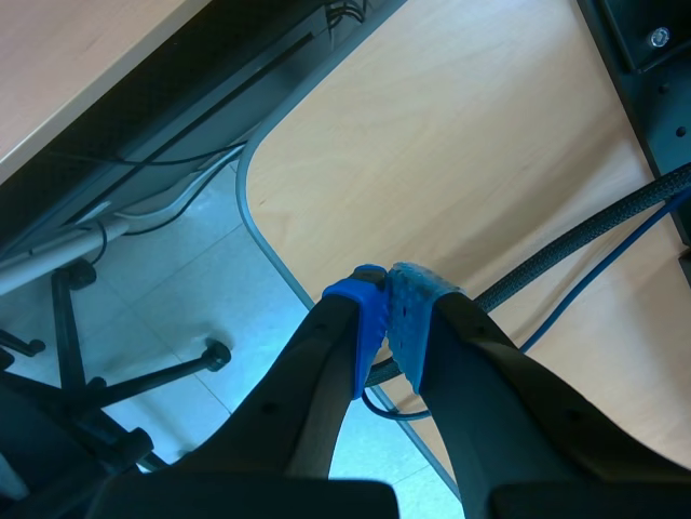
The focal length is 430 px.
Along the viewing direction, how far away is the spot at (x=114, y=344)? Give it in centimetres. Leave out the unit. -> 113.8
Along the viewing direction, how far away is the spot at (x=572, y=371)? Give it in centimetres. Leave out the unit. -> 31.6
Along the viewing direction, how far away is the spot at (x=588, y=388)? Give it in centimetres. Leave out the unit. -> 32.0
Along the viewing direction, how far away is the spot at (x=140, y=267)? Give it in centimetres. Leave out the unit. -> 105.9
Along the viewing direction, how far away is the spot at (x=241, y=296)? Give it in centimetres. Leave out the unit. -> 108.6
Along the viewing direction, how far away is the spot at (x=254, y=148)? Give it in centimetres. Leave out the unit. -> 26.7
